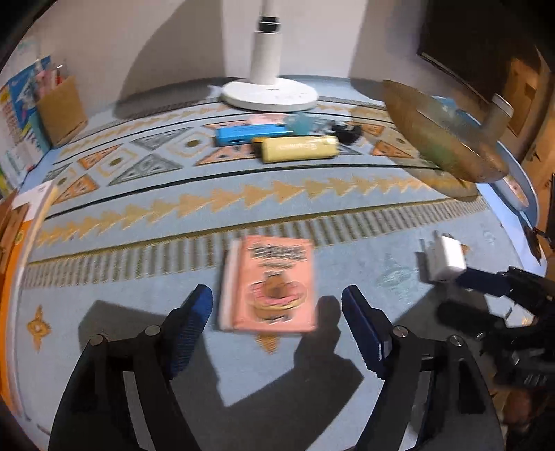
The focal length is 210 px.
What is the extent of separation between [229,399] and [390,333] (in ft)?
0.290

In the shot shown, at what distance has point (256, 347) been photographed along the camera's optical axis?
0.351 feet

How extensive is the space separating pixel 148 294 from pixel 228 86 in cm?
33.1

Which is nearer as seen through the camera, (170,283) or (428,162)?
(170,283)

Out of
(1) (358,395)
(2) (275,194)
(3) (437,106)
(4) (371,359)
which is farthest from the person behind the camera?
(3) (437,106)

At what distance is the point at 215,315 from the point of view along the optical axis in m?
0.115

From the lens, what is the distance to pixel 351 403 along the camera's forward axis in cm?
8.8

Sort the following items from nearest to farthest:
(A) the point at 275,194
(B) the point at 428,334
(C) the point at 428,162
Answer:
(B) the point at 428,334
(A) the point at 275,194
(C) the point at 428,162

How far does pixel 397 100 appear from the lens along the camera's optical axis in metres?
0.206

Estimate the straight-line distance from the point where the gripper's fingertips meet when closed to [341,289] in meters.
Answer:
0.044

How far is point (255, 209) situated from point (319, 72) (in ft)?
1.316

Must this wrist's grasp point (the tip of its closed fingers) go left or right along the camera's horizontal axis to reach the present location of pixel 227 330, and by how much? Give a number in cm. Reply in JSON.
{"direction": "left", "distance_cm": 2.7}

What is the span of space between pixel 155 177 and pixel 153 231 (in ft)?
0.217

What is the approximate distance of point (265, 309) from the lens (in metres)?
0.102

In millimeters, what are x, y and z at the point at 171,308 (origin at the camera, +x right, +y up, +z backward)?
(-64, -47, -114)

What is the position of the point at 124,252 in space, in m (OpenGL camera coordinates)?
(-0.113, -0.015, -0.131)

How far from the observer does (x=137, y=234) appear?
0.461 feet

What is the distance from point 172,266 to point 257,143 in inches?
5.58

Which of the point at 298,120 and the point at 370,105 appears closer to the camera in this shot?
the point at 298,120

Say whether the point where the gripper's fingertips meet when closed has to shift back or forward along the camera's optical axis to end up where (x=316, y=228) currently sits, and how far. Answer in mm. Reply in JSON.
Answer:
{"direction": "forward", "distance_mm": 28}

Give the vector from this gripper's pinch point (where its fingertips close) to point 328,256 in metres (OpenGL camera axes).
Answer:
(0.038, 0.017, -0.015)

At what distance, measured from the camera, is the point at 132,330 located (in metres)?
0.101

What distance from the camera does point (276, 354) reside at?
0.106 m

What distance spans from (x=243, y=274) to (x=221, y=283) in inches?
1.01

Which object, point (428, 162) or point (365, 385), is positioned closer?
point (365, 385)

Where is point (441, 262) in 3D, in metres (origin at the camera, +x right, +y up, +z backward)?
(0.128, -0.024, -0.127)

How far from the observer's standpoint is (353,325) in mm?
95
